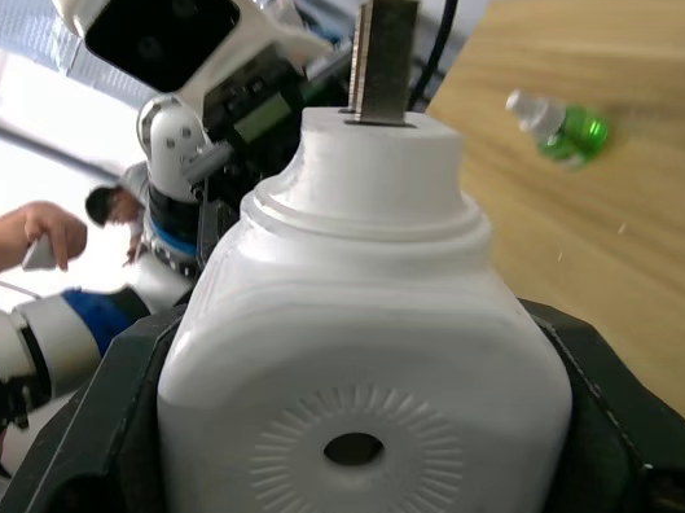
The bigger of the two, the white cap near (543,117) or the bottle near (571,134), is the bottle.
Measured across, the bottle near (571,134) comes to four centimetres.
